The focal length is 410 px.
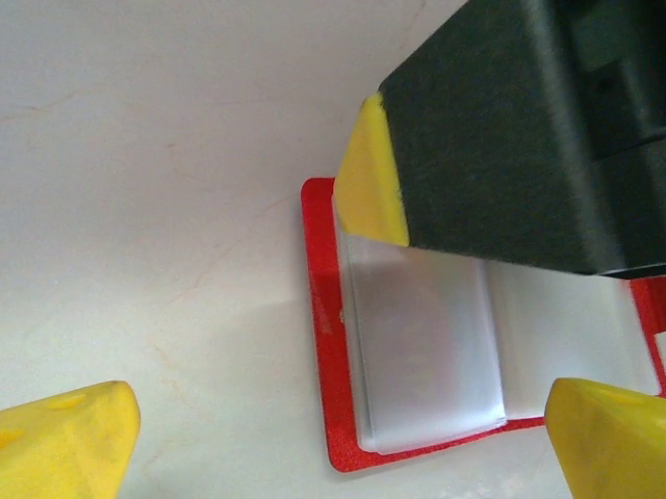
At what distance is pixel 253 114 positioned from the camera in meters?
0.17

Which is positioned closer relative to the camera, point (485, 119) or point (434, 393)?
point (485, 119)

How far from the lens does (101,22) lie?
0.548 ft

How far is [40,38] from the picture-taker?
160 mm

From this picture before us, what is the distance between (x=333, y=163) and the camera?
0.17m

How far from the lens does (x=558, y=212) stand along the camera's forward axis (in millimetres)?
67

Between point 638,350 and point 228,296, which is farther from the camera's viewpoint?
point 638,350

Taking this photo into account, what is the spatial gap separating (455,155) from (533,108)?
0.59 inches

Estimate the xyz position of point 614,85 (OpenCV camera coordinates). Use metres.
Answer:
(0.047, -0.027, 0.067)

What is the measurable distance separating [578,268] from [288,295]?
11.1 centimetres

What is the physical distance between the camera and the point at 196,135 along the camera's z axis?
165mm

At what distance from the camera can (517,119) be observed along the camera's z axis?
7.0 centimetres

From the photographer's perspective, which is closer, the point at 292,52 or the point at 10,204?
the point at 10,204

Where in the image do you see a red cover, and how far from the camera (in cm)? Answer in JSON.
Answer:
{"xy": [325, 385], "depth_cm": 15.2}

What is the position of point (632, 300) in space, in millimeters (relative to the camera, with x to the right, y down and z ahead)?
(140, 24, 190)

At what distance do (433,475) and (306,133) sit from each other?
14.7 cm

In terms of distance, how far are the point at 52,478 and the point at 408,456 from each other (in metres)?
0.12

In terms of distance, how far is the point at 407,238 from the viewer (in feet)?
0.28
